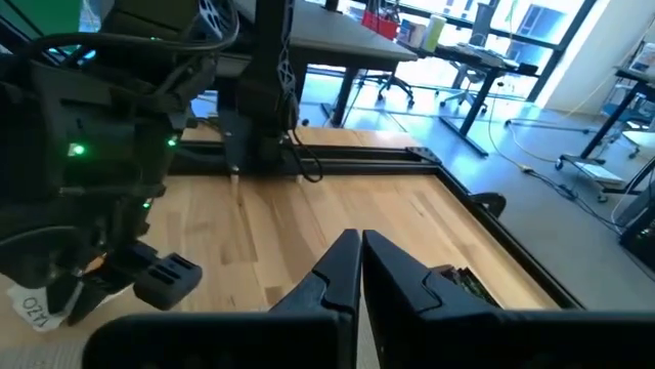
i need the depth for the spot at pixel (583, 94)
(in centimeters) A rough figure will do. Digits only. 487
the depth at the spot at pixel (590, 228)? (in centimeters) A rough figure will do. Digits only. 257
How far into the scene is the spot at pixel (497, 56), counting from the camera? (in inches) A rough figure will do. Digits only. 109
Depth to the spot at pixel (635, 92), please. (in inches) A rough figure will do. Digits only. 117
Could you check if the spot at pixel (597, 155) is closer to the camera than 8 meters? Yes.
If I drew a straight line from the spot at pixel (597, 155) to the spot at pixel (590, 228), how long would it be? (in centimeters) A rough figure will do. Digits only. 155
